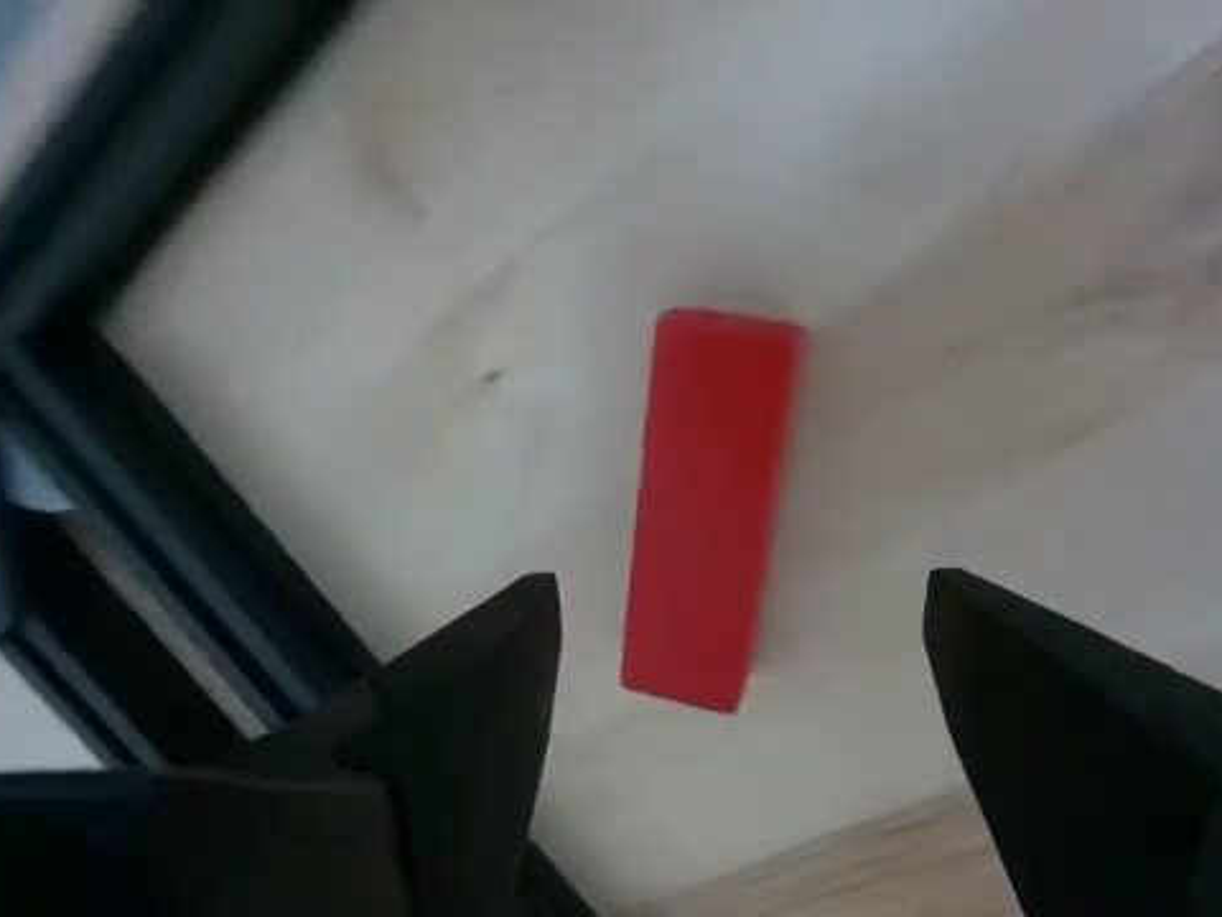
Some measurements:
Set the gripper width for the red bar block near 711,533: how wide is it in m? Format: JSON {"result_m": 0.026}
From the camera, how far is the red bar block near 711,533 in m? Format: JSON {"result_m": 0.152}
